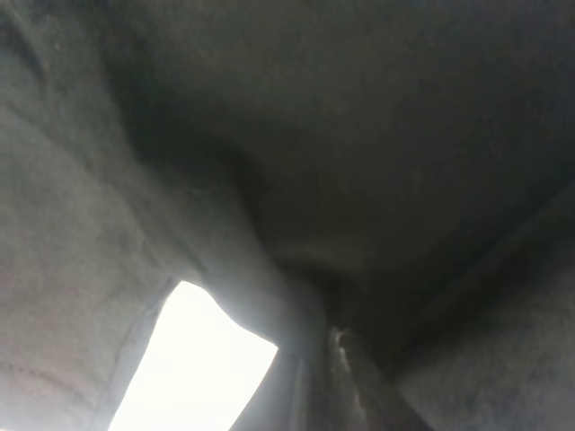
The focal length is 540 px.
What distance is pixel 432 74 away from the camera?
11.9 cm

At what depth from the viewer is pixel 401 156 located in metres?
0.128

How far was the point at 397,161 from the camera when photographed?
0.422 ft

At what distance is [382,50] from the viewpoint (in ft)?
0.387

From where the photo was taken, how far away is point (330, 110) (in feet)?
0.407

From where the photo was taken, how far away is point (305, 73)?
12.1 cm

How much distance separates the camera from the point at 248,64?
12.0 cm

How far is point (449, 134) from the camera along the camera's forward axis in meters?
0.125

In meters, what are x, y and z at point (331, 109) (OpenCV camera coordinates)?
(0.009, -0.025, 0.124)

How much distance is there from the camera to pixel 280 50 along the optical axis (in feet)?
0.389
